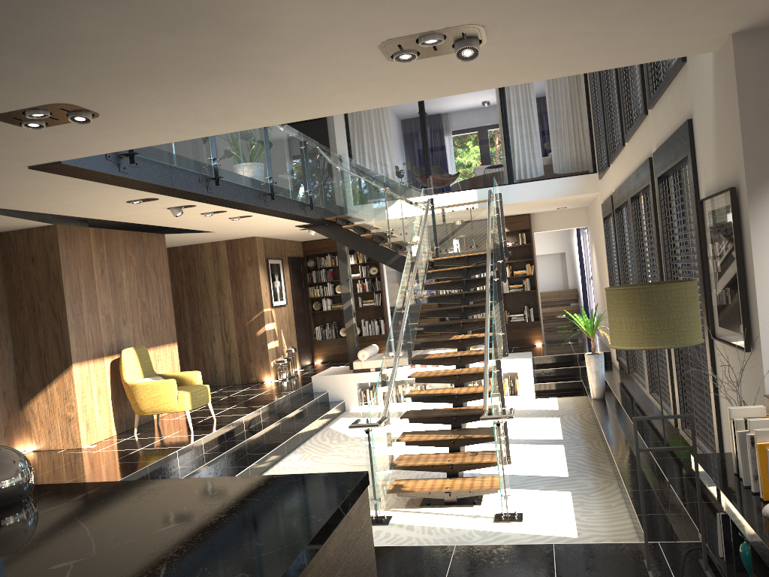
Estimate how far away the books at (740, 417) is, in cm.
319.6
